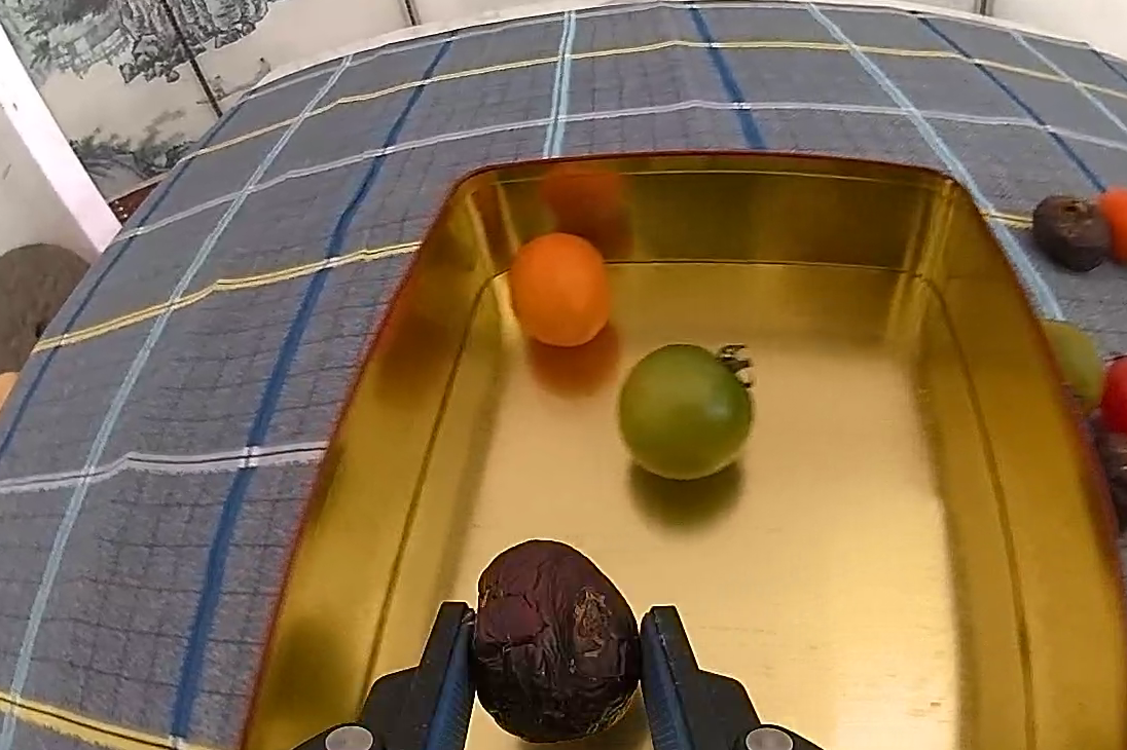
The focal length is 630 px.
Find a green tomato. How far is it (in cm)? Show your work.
Pixel: (686, 408)
Opposite edges: (685, 344), (685, 479)
Span in the image = 479 - 344 = 135 px
Physical span ≈ 3.5 cm
Depth = focal length · physical span / span in the image = 630 · 3.5 / 135 = 16.3 cm
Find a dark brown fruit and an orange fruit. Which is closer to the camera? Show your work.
Dark brown fruit: pixel (554, 640), depth ≈ 10.3 cm
Orange fruit: pixel (554, 278), depth ≈ 19.1 cm
Depths: 10.3 < 19.1
Answer: dark brown fruit
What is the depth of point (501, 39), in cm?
42.6
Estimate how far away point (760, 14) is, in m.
0.395
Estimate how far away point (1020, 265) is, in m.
0.203
